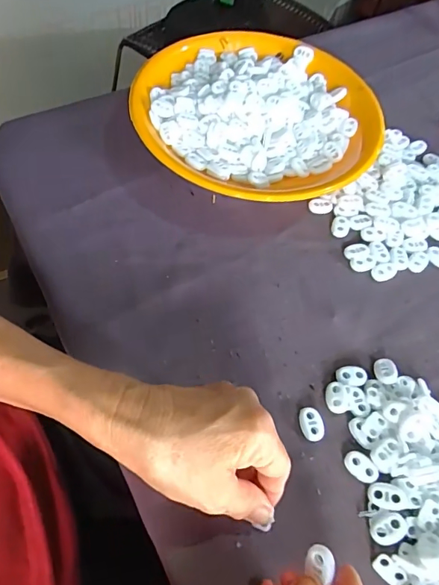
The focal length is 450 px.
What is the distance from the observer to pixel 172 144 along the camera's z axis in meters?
0.414

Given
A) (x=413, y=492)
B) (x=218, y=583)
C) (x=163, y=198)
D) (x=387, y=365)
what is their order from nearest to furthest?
(x=218, y=583), (x=413, y=492), (x=387, y=365), (x=163, y=198)

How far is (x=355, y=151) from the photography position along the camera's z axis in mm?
439

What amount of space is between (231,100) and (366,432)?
0.323 meters

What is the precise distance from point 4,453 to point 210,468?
155 mm

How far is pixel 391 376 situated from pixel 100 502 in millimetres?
262

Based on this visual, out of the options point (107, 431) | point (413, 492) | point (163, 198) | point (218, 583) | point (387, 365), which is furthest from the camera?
point (163, 198)

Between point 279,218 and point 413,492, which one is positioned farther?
point 279,218

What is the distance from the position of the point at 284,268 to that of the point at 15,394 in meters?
0.240

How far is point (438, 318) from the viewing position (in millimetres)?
388

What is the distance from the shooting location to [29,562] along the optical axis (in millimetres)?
275

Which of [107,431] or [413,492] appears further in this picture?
[413,492]

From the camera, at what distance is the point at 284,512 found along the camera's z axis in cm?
29.3

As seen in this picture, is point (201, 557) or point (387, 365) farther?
point (387, 365)

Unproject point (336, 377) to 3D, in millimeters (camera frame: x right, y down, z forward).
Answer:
(85, 62, 342)

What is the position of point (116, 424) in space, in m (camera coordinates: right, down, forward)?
(-0.054, 0.068, 0.229)

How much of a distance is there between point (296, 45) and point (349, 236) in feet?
0.792

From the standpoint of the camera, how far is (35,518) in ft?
0.949

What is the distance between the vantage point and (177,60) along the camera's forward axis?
1.570 ft

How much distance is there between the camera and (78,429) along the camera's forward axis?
236 mm

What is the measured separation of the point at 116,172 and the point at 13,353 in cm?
22.5

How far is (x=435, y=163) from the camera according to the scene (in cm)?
47.3

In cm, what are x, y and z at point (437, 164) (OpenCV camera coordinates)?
(21.9, -13.1, 47.2)
